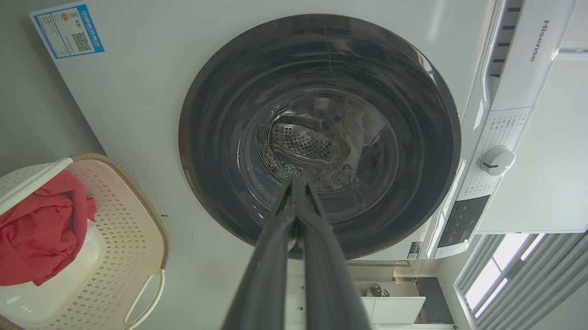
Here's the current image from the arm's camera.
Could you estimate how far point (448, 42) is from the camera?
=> 30.1 cm.
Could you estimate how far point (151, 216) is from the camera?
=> 42.3 cm.
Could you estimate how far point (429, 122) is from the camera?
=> 33.8 cm.
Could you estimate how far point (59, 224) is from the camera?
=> 30.7 cm.
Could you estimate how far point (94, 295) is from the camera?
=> 43.1 cm.
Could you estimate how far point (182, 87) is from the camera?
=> 36.9 cm.
